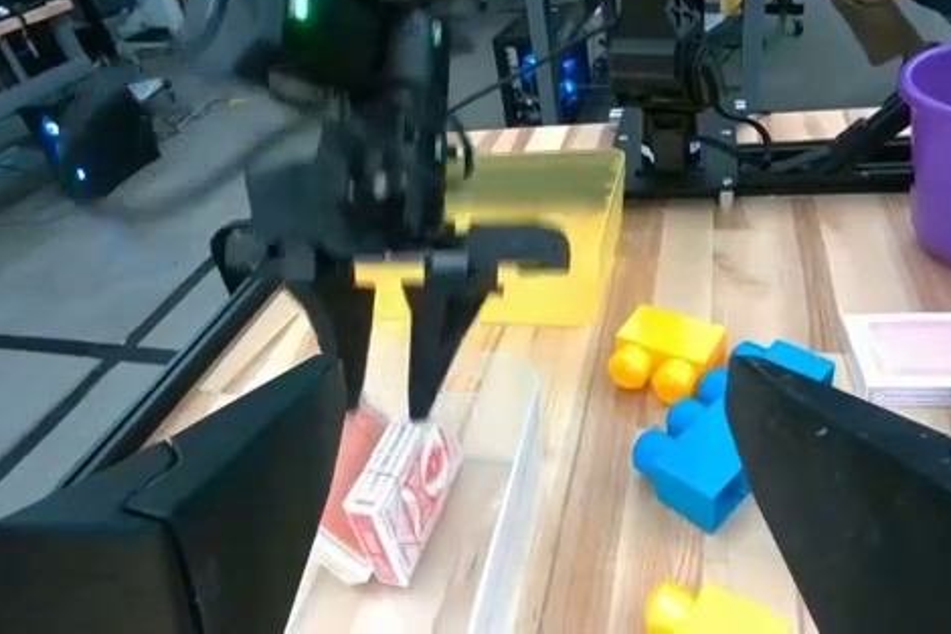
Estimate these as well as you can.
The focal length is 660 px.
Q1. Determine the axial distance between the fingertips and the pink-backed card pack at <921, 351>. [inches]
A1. 10.5 inches more.

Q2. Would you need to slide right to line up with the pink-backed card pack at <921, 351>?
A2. Yep.

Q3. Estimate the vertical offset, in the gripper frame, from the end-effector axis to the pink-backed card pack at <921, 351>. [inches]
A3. Shift 5.0 inches down.

